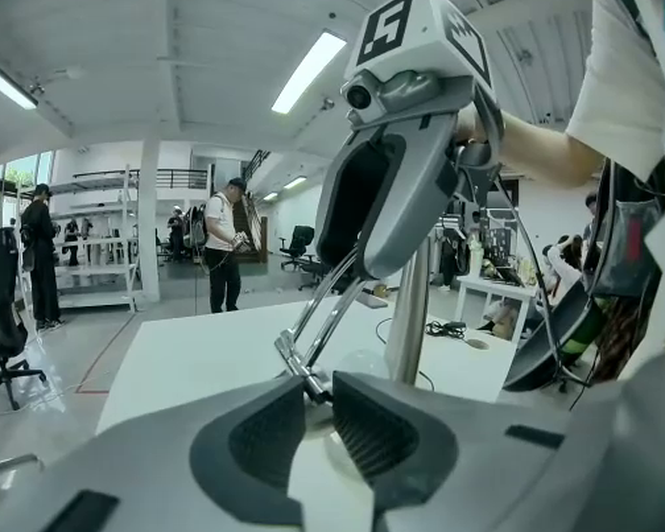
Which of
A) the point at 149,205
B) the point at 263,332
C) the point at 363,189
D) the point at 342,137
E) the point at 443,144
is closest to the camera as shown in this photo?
the point at 443,144

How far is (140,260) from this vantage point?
2564 millimetres

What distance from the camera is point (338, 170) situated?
0.455 feet

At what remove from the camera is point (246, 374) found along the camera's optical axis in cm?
31.9

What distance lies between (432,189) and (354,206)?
6.0 cm

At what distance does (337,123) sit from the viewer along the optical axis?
3.170m

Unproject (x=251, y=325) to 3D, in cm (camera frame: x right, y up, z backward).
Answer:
(-22.1, -16.2, -50.4)

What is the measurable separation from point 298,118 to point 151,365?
4.003m

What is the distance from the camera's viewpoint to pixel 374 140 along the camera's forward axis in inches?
4.94

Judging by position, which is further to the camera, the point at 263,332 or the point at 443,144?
the point at 263,332

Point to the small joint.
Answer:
(293, 359)

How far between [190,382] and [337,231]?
1.188 feet

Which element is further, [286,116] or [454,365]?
[286,116]

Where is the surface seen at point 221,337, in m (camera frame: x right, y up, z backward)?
(-0.271, -0.173, -0.426)

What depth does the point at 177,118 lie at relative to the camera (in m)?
2.272

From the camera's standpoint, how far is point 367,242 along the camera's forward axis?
9.6cm

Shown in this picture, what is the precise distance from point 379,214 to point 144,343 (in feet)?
1.827

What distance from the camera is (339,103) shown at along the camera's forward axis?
2646 millimetres
